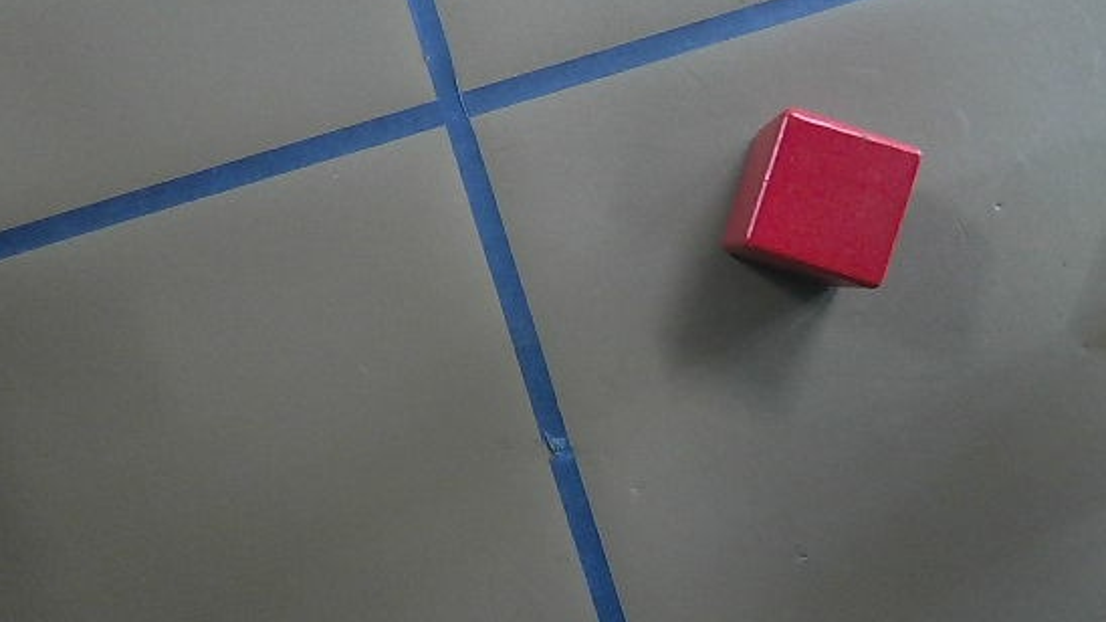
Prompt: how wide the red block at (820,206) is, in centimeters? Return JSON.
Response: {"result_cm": 5.6}

